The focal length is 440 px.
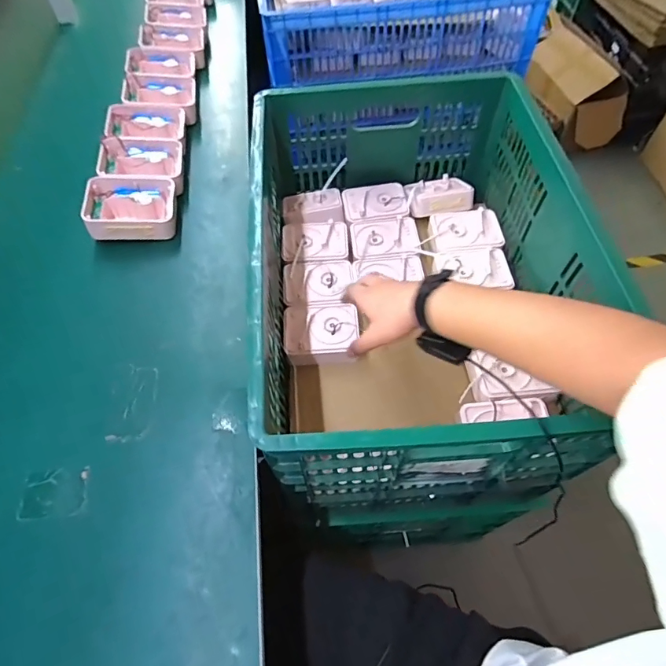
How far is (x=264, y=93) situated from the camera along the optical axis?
0.80 metres

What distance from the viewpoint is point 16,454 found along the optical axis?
0.56 metres

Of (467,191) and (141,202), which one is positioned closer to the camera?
(141,202)

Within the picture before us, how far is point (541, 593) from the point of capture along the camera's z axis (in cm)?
91.1

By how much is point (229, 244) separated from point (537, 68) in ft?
5.78

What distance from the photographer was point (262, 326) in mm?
539

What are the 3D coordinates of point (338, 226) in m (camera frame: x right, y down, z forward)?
(0.010, -0.204, 0.861)

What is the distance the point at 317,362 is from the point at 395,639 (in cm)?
39.5

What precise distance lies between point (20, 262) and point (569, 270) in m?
0.90

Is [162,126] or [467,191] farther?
[467,191]

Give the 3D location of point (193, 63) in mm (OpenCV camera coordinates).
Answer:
(-280, -541, 906)

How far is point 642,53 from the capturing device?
1599 mm

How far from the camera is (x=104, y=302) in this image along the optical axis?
70.2 centimetres

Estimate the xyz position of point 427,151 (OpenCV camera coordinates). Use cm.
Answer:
(18.8, -36.2, 90.3)

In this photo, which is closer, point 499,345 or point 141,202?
point 499,345

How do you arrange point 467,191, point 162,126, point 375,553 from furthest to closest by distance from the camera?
point 375,553 → point 467,191 → point 162,126

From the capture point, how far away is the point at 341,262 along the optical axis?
2.676 feet

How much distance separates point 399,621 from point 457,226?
653 mm

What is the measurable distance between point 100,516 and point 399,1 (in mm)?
1153

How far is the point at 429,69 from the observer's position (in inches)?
43.25

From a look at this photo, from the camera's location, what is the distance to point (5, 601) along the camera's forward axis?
0.48 meters

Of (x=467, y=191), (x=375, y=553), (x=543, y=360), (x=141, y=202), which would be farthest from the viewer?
(x=375, y=553)

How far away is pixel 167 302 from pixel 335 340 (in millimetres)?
270
